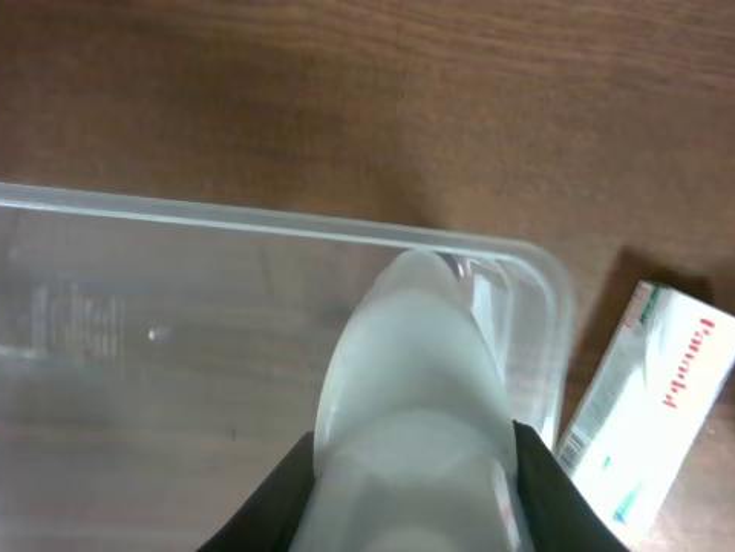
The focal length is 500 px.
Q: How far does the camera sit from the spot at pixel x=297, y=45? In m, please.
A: 0.236 metres
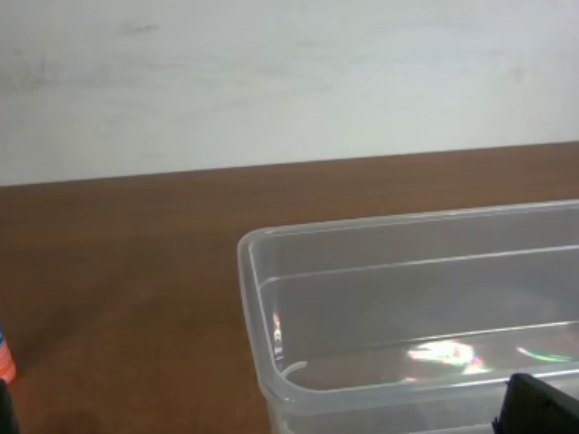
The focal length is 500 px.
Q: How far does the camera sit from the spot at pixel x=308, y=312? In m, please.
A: 0.330 metres
